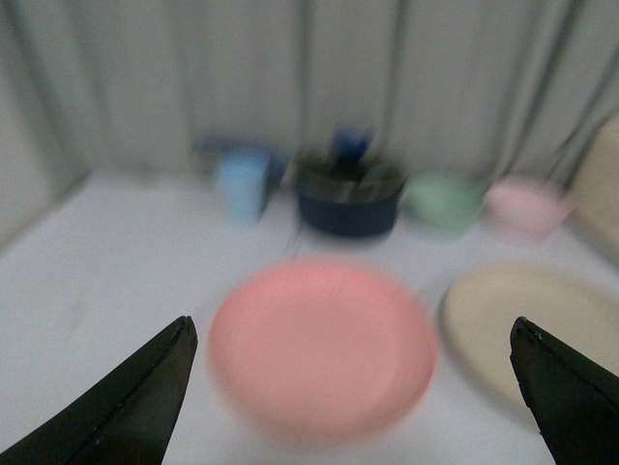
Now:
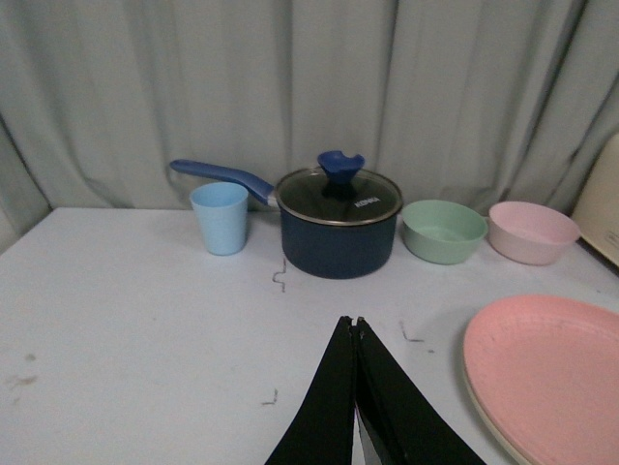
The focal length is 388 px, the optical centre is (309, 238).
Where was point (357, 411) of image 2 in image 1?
on the gripper
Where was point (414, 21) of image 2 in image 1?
out of view
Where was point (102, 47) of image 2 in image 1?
out of view
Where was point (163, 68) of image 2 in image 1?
out of view
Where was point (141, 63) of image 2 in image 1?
out of view
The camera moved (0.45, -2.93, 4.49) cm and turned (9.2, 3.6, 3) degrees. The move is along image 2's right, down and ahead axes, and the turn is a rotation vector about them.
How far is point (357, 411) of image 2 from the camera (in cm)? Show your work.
In image 1: it moves with the camera, so can't triangulate
Estimated depth: about 8.5 cm
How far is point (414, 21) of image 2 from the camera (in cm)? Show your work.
In image 1: out of view, so can't triangulate
Estimated depth: about 45.1 cm
